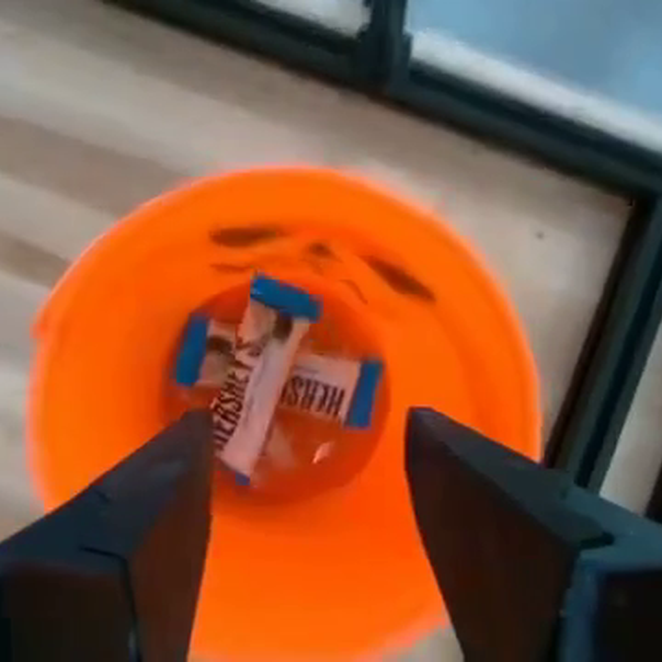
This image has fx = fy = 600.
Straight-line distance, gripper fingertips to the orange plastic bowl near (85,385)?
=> Approximately 11.3 centimetres
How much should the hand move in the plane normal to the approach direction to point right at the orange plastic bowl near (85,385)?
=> Left: 6.9 centimetres; down: 3.1 centimetres
